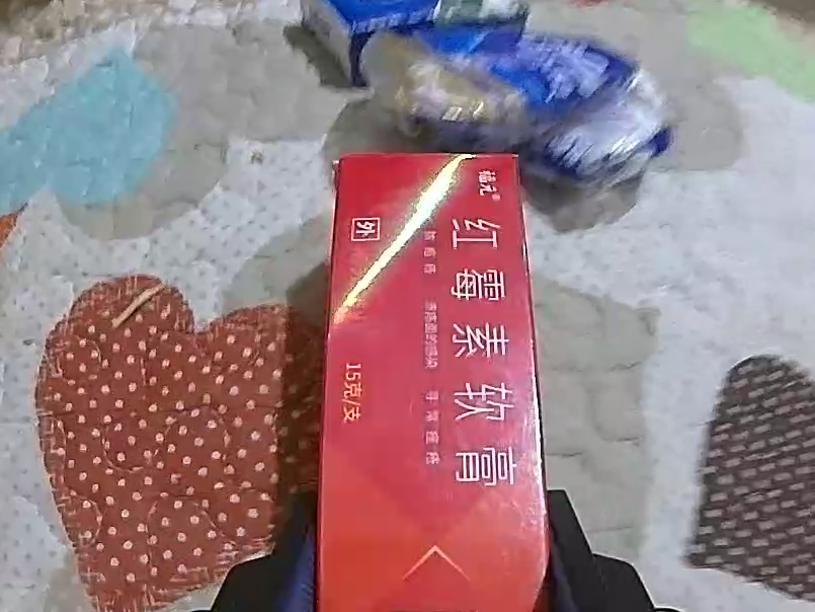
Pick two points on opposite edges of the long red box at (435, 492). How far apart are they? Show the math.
Physical size ~ 3.7 cm
Endpoints: (320, 496), (542, 489)
Size in pixels = sqrt((542 - 320)**2 + (496 - 489)**2) = 222 px
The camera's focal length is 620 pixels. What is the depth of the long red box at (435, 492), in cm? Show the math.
Depth = focal length * physical size / size in pixels = 620 * 3.7 / 222 = 10.3 cm
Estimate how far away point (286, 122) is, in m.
0.194
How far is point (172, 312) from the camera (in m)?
0.161
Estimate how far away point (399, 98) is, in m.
0.156
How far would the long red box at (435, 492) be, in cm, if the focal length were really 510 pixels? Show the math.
Depth = focal length * physical size / size in pixels = 510 * 3.7 / 222 = 8.5 cm
